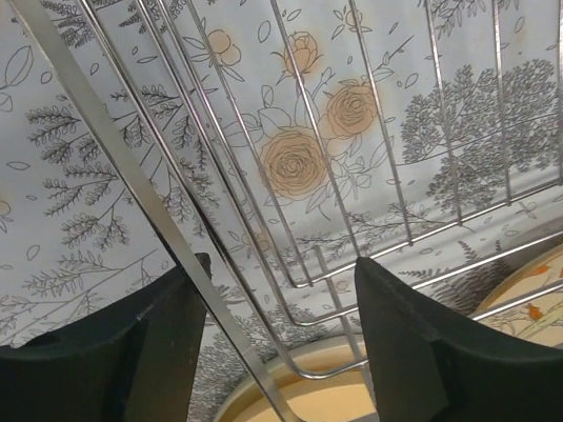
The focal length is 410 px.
3D dist the point at [225, 46] to the point at [114, 212] ... 10.4 centimetres
line length the point at [411, 112] to the point at [29, 308] ... 24.5 centimetres
greater camera distance (the point at [411, 112], the point at [225, 46]) ... the point at [411, 112]
range to the point at [114, 212] ... 22.1 centimetres
camera range to the point at [365, 67] ... 20.4 centimetres
viewer distance to the point at [233, 413] ... 27.8 centimetres
the point at [122, 359]/the point at [29, 308] farther from lens ... the point at [29, 308]
